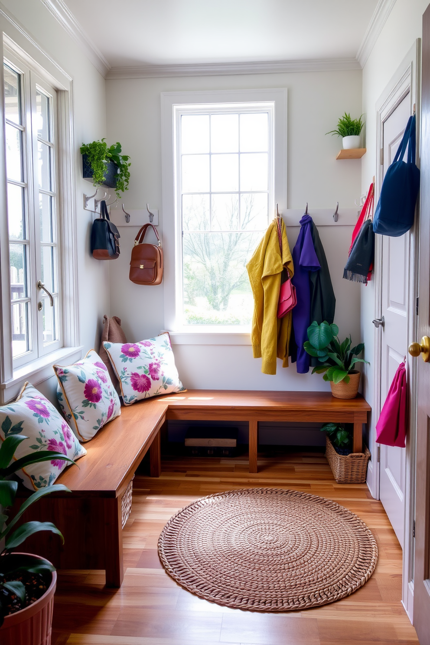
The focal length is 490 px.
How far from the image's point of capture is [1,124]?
2082 mm

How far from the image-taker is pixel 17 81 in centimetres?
237

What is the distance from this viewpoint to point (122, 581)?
2066 millimetres

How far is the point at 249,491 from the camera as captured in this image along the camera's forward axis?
9.52ft

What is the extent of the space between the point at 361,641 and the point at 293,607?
269 mm

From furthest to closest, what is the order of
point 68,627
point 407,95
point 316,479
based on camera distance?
point 316,479 > point 407,95 > point 68,627

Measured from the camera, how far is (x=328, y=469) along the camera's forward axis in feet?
10.7

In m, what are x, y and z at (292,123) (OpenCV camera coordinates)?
(0.54, -1.39, 3.44)

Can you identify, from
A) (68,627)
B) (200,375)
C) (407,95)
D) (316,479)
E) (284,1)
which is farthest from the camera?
(200,375)

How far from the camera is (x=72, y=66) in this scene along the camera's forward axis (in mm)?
2887

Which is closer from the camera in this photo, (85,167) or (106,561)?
(106,561)

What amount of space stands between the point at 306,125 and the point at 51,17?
1728 mm

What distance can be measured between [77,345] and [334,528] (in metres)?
1.76

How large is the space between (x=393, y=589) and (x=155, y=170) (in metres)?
2.91

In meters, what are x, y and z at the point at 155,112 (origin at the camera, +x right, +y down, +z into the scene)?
(-0.42, -1.49, 3.52)

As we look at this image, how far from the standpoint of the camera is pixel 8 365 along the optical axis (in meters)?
2.12

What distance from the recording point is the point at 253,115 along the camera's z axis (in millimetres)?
3539

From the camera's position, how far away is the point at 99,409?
103 inches

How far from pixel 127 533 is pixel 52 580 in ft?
3.22

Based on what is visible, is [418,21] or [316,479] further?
[316,479]

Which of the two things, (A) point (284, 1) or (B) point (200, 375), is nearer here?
(A) point (284, 1)

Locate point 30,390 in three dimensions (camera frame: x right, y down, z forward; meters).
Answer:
(-0.81, 0.30, 2.17)

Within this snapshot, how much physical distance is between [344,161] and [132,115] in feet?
5.06
